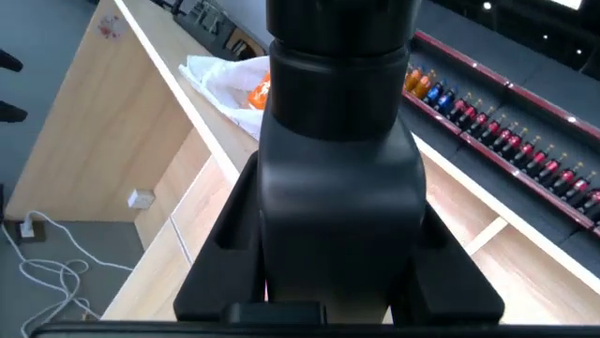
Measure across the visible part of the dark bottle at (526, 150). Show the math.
Actual size ≈ 20.3 cm
Endpoints: (515, 165), (538, 136)
Size in the image = √((538 − 515)² + (165 − 136)²) = 37 px
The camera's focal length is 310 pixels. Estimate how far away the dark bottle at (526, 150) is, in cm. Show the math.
Depth = focal length × actual size ÷ size in the image = 310 × 20.3 ÷ 37 = 170.1 cm
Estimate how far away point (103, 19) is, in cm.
92.1
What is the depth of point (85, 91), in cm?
101.4
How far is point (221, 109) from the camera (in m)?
0.511
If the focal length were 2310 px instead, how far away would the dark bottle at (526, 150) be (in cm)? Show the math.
Depth = focal length × actual size ÷ size in the image = 2310 × 20.3 ÷ 37 = 1267.4 cm
